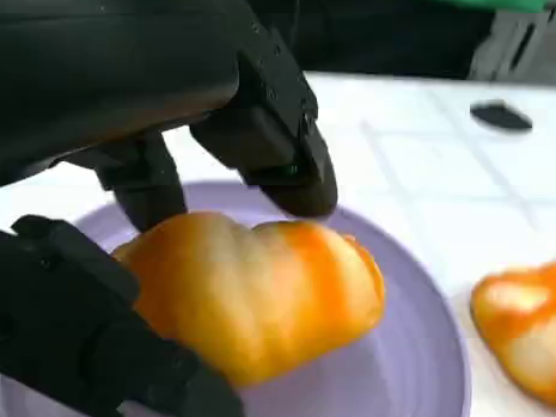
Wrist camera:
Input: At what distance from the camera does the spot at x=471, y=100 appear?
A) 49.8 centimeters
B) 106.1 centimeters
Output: A
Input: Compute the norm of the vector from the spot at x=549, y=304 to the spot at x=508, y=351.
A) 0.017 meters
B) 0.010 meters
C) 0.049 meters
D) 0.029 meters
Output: D
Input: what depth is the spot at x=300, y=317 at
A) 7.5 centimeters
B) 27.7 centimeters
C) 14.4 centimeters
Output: C
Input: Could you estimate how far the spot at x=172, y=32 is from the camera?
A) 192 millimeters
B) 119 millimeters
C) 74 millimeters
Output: C
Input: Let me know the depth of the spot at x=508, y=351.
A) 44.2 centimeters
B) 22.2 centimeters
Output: B
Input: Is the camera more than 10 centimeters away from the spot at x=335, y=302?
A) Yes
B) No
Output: A
